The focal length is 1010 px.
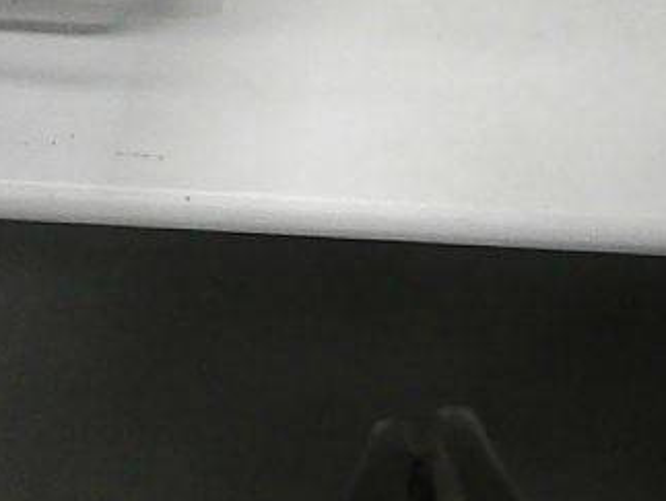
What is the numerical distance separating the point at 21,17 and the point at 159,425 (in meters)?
0.76

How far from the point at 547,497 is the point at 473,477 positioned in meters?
1.04

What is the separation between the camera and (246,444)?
3.774 feet

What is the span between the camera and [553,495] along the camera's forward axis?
1.09 m

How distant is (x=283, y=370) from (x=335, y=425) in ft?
0.29

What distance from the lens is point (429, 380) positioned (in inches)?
45.46

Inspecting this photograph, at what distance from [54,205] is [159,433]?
2.521ft

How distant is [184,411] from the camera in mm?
1173

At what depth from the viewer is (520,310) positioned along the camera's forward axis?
117.6 centimetres

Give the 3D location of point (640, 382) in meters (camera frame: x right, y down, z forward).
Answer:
(0.345, 0.148, 1.124)

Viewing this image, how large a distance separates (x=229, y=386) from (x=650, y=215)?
82.5 cm

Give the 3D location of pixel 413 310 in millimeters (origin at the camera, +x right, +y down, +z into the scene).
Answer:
(95, 70, 1191)

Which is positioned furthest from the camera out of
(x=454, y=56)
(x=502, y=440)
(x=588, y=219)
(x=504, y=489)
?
(x=502, y=440)

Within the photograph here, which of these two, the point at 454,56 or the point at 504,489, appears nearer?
the point at 504,489

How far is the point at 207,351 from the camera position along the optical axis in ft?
3.93

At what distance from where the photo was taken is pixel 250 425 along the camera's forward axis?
3.798ft

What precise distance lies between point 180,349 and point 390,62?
0.80 metres

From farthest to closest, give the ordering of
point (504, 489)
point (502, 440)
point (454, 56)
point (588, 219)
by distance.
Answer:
point (502, 440) → point (454, 56) → point (588, 219) → point (504, 489)

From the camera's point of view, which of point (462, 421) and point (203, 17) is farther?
point (203, 17)

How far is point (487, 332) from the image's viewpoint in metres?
1.17

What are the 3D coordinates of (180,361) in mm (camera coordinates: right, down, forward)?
(-175, 128, 1195)

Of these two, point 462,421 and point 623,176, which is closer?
point 462,421

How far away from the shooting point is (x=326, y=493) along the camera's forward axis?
111.9 cm
